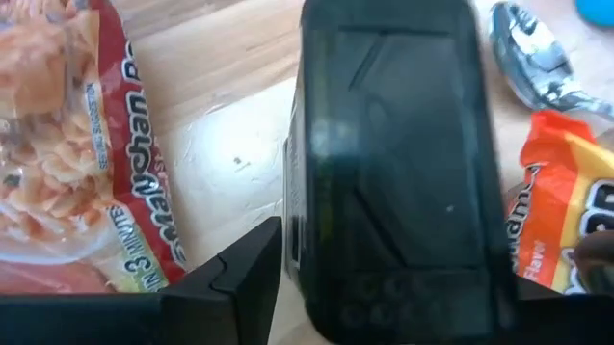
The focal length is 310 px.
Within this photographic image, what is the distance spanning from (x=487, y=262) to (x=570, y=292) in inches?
3.28

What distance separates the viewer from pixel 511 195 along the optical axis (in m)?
0.133

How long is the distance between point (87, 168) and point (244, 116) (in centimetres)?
6.0

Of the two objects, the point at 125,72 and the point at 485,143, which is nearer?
the point at 485,143

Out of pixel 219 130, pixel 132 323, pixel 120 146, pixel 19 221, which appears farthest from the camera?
pixel 219 130

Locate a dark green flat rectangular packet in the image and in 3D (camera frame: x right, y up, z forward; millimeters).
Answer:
(394, 164), at (13, 1, 45)

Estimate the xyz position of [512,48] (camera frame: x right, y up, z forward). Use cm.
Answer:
(8.4, 5.1, 12.6)

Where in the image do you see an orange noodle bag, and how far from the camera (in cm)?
[568, 221], 9.9 cm

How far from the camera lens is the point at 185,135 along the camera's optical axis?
0.406ft

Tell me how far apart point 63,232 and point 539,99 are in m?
0.177

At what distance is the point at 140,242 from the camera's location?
0.083 metres

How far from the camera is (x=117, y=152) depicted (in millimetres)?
92

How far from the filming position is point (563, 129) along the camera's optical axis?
3.99 inches

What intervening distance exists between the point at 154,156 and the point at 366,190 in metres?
0.087

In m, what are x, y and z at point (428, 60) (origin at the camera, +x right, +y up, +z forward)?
(0.019, 0.017, 0.047)

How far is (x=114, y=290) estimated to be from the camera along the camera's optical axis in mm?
74

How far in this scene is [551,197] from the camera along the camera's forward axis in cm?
10.4

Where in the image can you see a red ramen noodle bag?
[66,144]

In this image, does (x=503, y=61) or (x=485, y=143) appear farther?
(x=503, y=61)

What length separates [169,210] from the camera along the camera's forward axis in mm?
101
